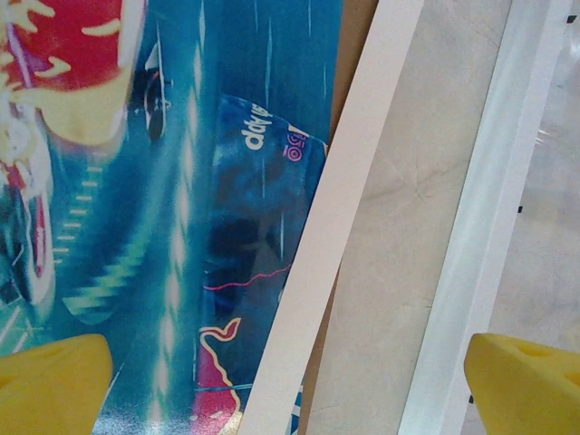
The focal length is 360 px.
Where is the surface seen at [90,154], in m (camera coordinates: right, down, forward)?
(-0.070, -0.023, 0.127)

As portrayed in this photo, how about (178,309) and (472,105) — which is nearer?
(178,309)

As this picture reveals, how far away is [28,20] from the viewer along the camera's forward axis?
0.116m

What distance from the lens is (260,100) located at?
0.153 meters

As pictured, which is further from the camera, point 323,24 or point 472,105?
point 472,105

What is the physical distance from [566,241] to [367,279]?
19.4 cm

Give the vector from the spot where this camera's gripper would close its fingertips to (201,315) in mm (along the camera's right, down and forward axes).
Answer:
(-36, 6, 57)

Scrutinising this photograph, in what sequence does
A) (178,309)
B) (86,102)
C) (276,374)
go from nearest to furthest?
(86,102) < (178,309) < (276,374)

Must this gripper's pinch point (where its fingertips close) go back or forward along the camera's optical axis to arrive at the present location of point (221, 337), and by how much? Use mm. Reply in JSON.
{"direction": "forward", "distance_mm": 62}

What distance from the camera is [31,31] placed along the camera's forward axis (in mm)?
117

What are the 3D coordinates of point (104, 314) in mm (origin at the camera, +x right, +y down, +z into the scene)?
(-68, 36, 134)

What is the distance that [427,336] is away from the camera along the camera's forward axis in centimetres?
21.2

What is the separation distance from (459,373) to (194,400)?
0.144 m

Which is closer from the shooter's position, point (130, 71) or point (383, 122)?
point (130, 71)

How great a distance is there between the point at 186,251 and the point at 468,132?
0.180 m

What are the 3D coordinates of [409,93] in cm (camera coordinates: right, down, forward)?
(6.7, -6.8, 19.2)

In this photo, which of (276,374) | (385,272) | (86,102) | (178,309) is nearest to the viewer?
(86,102)

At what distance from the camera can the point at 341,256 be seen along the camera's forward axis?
177 millimetres

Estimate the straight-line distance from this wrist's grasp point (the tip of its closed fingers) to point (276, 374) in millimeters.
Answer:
85

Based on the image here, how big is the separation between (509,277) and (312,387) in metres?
0.164

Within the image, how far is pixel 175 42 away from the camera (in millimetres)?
136

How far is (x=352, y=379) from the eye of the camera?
193mm

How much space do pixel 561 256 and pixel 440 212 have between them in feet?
0.457

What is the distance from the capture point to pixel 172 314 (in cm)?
14.5

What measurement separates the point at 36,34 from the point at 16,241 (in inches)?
2.74

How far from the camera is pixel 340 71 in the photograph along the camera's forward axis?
169 mm

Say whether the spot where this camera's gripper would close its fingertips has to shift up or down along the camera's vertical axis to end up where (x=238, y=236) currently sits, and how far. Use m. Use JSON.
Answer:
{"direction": "up", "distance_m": 0.028}
